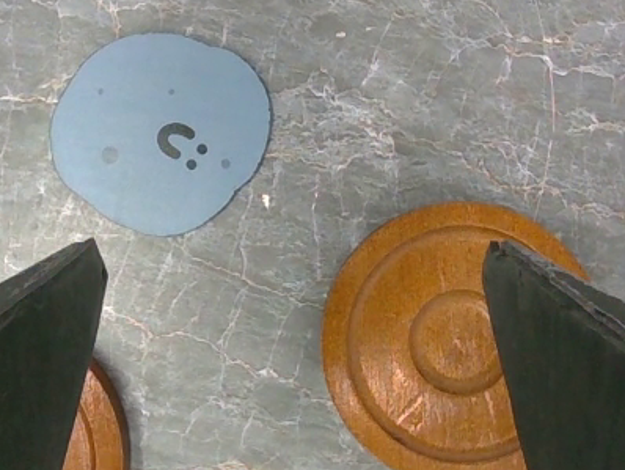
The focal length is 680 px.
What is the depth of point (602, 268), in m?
0.27
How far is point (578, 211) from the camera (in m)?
0.27
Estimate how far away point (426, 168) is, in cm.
27.6
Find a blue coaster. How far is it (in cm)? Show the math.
Pixel: (160, 120)
Endpoints: (104, 214), (214, 48)
Apparent size = √((214 − 104)² + (214 − 48)²) = 199 px
Real size ≈ 8.2 cm
Distance from the camera = focal length × real size ÷ apparent size = 680 × 8.2 ÷ 199 = 28.0 cm
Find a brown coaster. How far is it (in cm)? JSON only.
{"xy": [420, 396], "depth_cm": 26.2}
